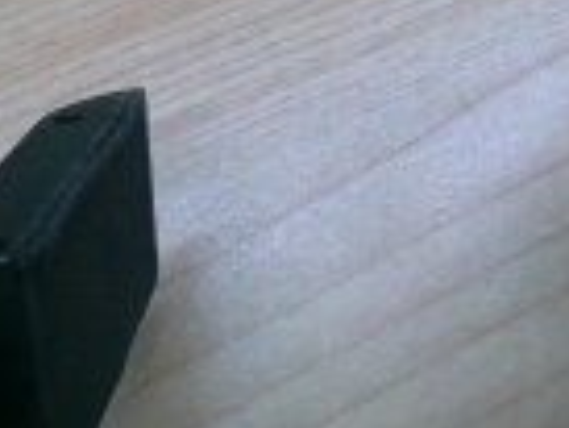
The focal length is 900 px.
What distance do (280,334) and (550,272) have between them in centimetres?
3.5

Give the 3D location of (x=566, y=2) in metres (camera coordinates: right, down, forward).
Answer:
(0.043, -0.032, 0.131)

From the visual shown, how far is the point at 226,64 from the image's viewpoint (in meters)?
0.127

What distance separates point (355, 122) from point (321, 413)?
3.9 cm

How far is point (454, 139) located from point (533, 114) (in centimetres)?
1.2

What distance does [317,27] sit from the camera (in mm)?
129

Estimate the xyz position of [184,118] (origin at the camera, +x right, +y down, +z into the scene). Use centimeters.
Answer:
(-1.3, -1.3, 12.4)

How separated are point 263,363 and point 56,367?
0.045m

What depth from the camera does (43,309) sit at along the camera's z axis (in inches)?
2.60

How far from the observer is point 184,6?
0.131 meters

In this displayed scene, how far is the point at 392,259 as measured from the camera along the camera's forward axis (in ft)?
0.379

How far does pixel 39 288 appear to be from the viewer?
0.066 metres

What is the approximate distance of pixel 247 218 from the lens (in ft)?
0.387

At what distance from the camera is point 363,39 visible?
0.421 feet

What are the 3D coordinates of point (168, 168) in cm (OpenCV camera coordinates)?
(-1.5, -0.6, 12.1)

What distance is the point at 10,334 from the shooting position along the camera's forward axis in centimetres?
6.5
